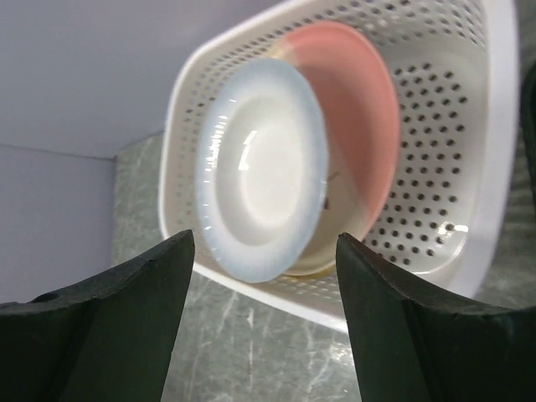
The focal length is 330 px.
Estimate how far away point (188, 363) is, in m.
0.492
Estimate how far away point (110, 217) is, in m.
0.784
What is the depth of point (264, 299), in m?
0.262
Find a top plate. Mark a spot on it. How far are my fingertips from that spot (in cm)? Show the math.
Where the fingertips would meet: pixel (262, 240), depth ≈ 14.9 cm
Top plate: pixel (261, 169), depth ≈ 27.2 cm
Ahead = object depth - fingertip depth = 27.2 - 14.9 = 12.3 cm
Right of the fingertips ≈ -0.5 cm
Down from the fingertips ≈ -4.3 cm
Straight-line distance = sqrt(ahead^2 + right^2 + down^2) = sqrt(12.3^2 + (-0.5)^2 + (-4.3)^2) = 13.0 cm
